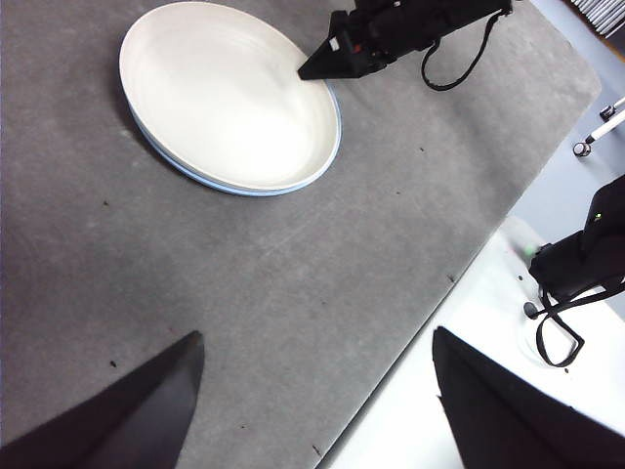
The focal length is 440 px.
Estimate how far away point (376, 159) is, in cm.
49.3
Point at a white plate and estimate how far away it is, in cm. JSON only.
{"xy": [218, 95], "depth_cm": 43.1}
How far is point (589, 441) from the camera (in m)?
0.070
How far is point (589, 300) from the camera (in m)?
0.458
